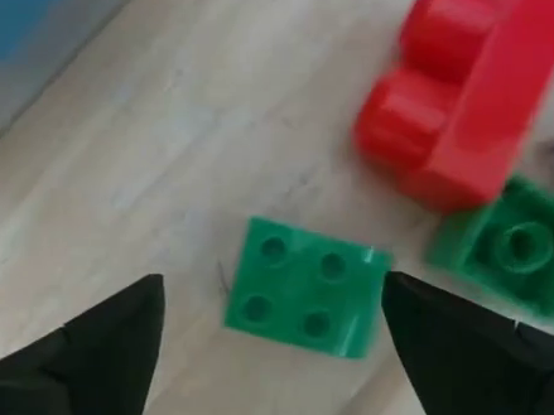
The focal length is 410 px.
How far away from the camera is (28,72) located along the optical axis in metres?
0.118

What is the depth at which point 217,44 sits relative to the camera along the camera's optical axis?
12.6cm

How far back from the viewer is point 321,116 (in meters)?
0.129

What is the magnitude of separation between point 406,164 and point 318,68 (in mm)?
42

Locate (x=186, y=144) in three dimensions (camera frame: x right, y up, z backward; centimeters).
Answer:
(-2.8, 1.9, -12.4)

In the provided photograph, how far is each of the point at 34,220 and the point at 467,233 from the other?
0.123 meters

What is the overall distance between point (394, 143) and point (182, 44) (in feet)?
0.230

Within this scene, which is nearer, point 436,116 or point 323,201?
point 436,116

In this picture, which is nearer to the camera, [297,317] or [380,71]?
[297,317]

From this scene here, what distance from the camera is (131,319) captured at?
0.078 m

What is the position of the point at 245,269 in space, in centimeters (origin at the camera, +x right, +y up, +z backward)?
(-0.9, -1.7, -11.1)

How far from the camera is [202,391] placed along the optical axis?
122mm

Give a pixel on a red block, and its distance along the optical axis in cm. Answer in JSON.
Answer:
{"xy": [463, 91], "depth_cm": 10.2}

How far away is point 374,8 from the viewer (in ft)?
0.436

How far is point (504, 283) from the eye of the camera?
0.118m

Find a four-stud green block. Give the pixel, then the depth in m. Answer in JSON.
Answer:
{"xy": [307, 286], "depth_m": 0.112}

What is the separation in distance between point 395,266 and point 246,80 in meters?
0.074

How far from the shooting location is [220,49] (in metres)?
0.126

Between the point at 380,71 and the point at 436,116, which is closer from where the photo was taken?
the point at 436,116
